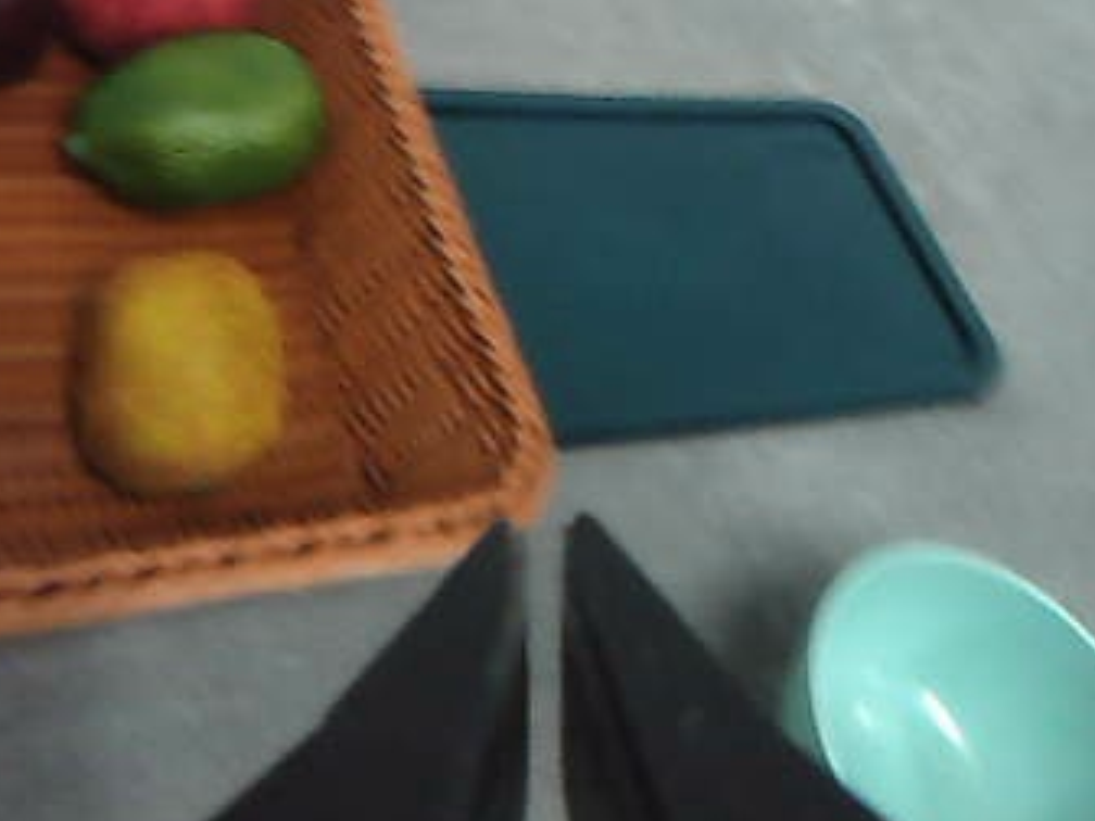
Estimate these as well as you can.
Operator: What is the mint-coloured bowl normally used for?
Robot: Holding or serving food
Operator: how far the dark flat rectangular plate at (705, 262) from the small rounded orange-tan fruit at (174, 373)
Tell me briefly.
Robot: That's roughly 25.5 cm.
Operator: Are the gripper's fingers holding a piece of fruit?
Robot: No, they're empty.
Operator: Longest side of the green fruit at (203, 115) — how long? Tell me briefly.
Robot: Best guess, 7.9 cm.
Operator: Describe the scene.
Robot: A brown woven basket on the left holds a green fruit, a yellow fruit and some reddish items at the top edge. A flat dark teal tray and a mint-coloured bowl are to its right on a grey surface. Two black gripper fingers reach in from the bottom of the view.
